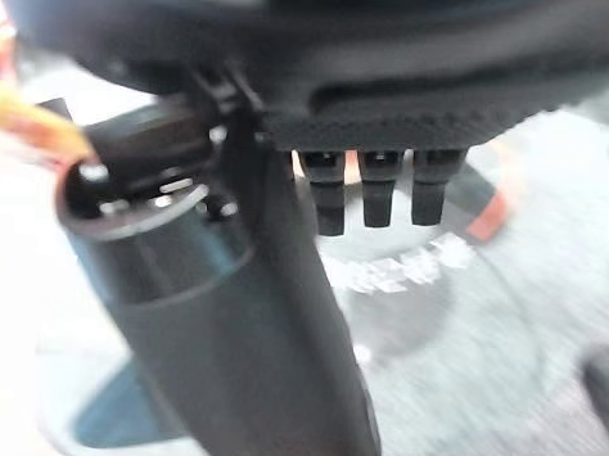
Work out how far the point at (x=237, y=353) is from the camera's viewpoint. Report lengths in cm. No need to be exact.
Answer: Approximately 7 centimeters.
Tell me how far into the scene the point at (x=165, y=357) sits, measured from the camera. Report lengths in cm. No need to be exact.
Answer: Around 7 centimeters.
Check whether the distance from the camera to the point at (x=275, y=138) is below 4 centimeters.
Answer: no
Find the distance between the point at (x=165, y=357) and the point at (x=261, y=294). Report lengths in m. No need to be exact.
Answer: Just about 0.02 meters.
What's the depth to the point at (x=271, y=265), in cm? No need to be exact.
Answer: I'd estimate 7 centimeters.
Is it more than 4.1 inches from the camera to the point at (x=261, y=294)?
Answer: no
